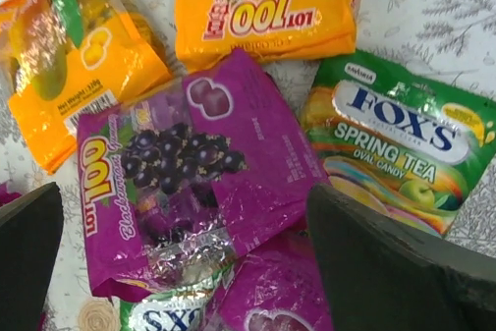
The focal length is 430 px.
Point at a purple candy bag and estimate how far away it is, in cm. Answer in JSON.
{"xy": [200, 169], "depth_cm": 25.5}
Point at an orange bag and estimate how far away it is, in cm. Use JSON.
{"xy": [76, 49], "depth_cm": 33.9}
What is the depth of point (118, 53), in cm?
32.7
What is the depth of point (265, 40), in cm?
29.4
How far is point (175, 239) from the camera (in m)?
0.248
